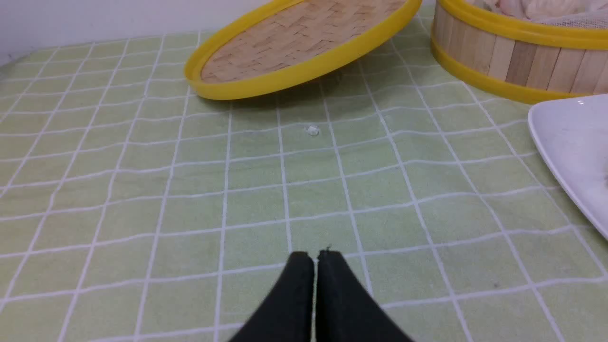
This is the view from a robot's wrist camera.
The plate at (570, 152) lies at a distance from the surface at (593, 111) of about 55 mm.
Measured from the camera, the plate at (570, 152) is 336 mm away.
The depth at the surface at (457, 303) is 258 mm.
Between the surface at (272, 145) and the surface at (563, 161), the object deeper in the scene is the surface at (272, 145).
Comparing the surface at (184, 106) and the surface at (477, 120), the smaller distance from the camera belongs to the surface at (477, 120).
Relative to the camera, the surface at (565, 167) sits at a depth of 324 mm.
